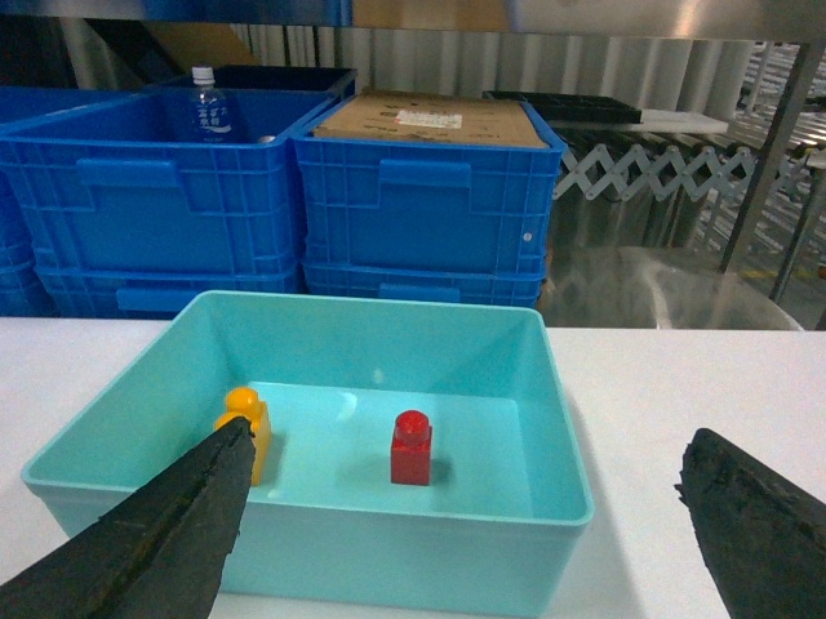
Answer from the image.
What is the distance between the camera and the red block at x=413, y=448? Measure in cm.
About 38.9 centimeters from the camera.

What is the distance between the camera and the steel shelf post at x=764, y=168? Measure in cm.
About 100.7 centimeters from the camera.

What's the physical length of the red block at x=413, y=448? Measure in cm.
close to 5.9 centimeters

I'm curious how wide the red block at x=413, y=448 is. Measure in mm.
Just about 31 millimeters.

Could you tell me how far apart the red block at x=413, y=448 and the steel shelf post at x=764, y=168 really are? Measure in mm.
993 millimeters

